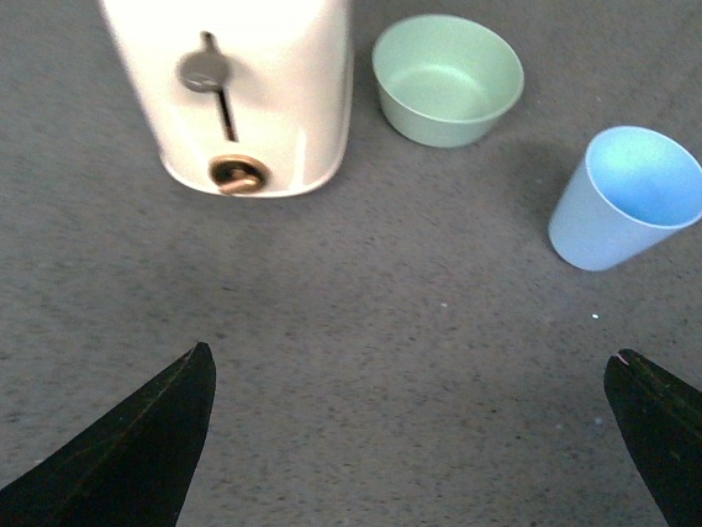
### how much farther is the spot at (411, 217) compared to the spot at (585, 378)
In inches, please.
The range offset of the spot at (411, 217) beyond the spot at (585, 378) is 2.1 inches.

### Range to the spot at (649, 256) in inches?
From the viewpoint of this photo, the spot at (649, 256) is 14.3 inches away.

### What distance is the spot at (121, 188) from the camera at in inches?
Seen from the camera, the spot at (121, 188) lies at a depth of 14.5 inches.

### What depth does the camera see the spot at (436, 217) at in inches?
The spot at (436, 217) has a depth from the camera of 14.6 inches.

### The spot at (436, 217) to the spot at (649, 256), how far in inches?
As the crow flies, the spot at (436, 217) to the spot at (649, 256) is 6.4 inches.

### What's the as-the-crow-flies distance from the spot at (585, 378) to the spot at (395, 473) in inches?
The direct distance between the spot at (585, 378) and the spot at (395, 473) works out to 5.5 inches.

